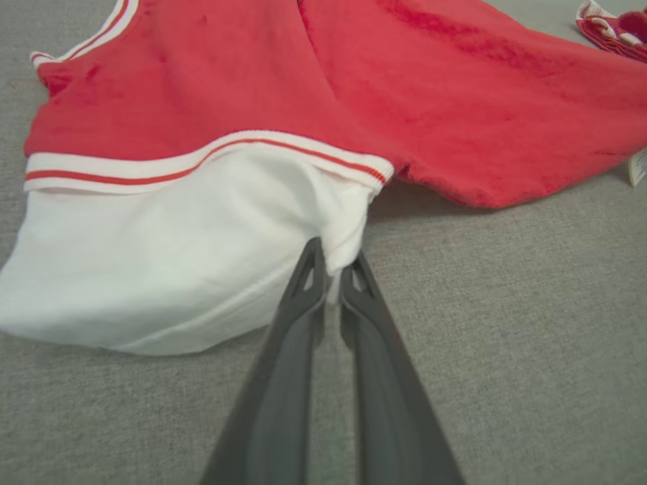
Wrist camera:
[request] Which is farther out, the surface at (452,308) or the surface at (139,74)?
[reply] The surface at (139,74).
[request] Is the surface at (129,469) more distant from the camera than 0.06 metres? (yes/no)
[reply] Yes.
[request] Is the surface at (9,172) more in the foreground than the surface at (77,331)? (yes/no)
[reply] No.
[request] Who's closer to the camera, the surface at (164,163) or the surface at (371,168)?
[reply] The surface at (371,168).
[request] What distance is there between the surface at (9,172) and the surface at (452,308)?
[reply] About 0.20 metres.
